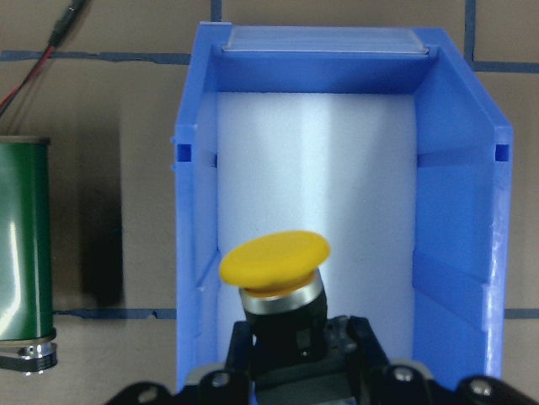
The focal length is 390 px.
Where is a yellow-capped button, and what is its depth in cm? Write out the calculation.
Pixel: (274, 263)
Edges: (222, 279), (329, 248)
Span in the image = sqrt((329 - 222)^2 + (279 - 248)^2) = 111 px
True span: about 4.2 cm
Depth = focal length * true span / span in the image = 390 * 4.2 / 111 = 14.8 cm
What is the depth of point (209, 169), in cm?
28.6
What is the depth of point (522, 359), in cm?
38.0
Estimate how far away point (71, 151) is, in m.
0.358
